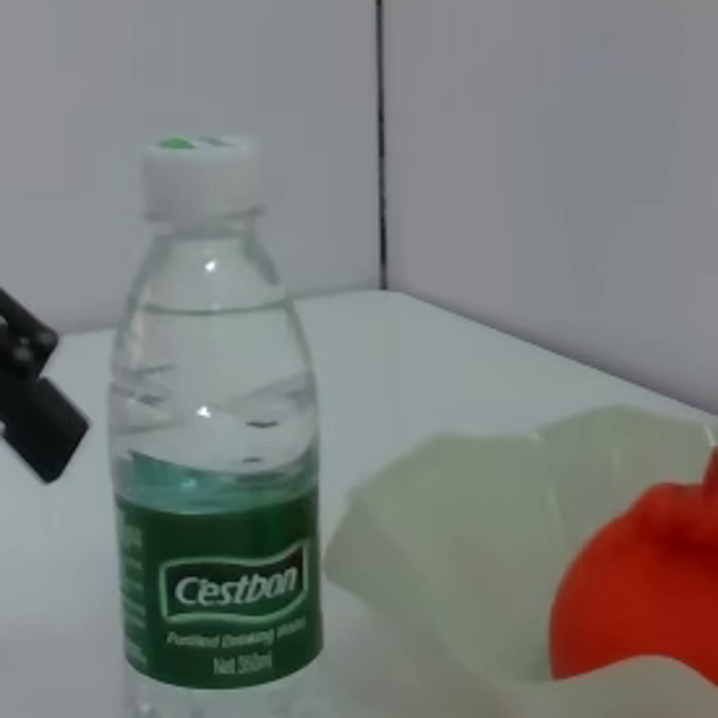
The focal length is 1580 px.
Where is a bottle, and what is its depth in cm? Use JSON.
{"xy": [210, 374], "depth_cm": 42.5}
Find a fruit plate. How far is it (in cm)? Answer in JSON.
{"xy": [455, 544], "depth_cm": 53.1}
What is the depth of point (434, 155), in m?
0.951
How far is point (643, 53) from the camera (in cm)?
76.9
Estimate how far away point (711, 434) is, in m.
0.569
